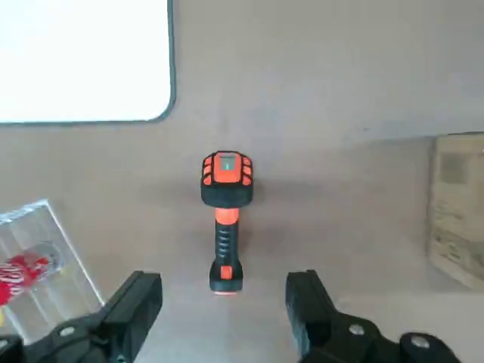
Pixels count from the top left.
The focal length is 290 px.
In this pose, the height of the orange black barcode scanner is 92 mm.
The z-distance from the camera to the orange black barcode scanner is 371 mm.
